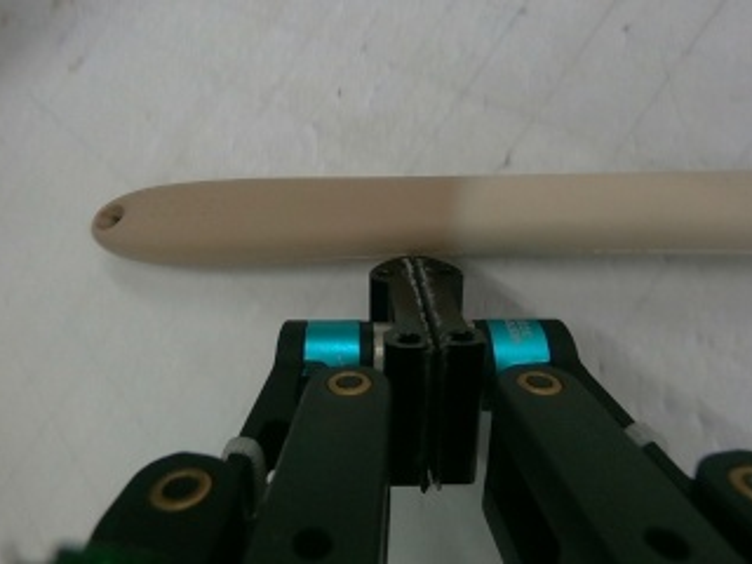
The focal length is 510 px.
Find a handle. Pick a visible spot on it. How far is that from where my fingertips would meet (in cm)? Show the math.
Where the fingertips would meet: pixel (400, 311), depth: about 11.2 cm
Handle: pixel (473, 217), depth: about 8.8 cm
Ahead = object depth - fingertip depth = 8.8 - 11.2 = -2.4 cm
Right of the fingertips: about 1.1 cm
Down from the fingertips: about -1.7 cm
Total distance = sqrt(ahead^2 + right^2 + down^2) = sqrt((-2.4)^2 + 1.1^2 + (-1.7)^2) = 3.1 cm
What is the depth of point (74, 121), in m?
0.210
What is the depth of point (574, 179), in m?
0.095
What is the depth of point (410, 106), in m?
0.130
